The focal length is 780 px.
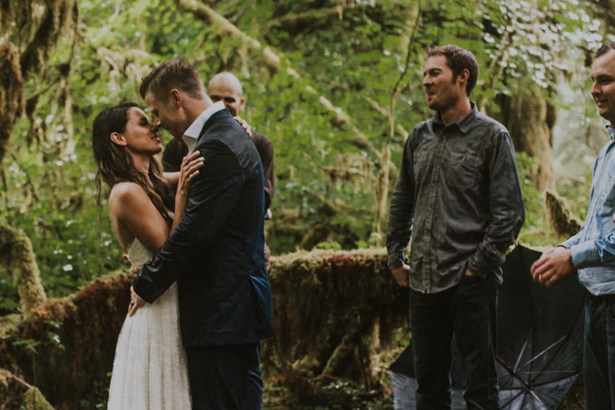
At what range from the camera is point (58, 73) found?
761 centimetres

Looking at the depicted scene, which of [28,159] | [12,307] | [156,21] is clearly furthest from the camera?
[156,21]

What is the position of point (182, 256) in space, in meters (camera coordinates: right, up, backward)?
(-0.54, -0.22, -3.31)

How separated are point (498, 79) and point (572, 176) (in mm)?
10820

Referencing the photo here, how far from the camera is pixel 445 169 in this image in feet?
15.4

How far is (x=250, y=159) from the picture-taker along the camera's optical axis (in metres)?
3.53

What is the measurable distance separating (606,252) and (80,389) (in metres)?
4.32

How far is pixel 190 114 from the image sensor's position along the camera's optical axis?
359 cm

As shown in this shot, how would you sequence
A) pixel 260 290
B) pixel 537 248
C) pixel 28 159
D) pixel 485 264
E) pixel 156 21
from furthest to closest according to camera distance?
pixel 156 21
pixel 28 159
pixel 537 248
pixel 485 264
pixel 260 290

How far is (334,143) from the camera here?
31.3 ft

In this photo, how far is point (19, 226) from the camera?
809 centimetres

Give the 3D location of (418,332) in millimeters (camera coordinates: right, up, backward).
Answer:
(642, -756, -4712)

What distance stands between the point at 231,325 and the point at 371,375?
376 centimetres

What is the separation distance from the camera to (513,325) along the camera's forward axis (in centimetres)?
527

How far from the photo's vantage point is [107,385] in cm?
635

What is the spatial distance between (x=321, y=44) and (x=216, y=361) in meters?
8.40

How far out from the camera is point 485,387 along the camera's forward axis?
454 cm

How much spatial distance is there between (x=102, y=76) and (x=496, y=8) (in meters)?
4.79

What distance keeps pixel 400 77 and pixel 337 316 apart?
381cm

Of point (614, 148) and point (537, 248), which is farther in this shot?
point (537, 248)

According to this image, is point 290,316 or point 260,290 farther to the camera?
point 290,316

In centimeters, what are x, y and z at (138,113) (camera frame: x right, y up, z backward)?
(-79, 43, -363)

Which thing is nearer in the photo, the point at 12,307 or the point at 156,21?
the point at 12,307
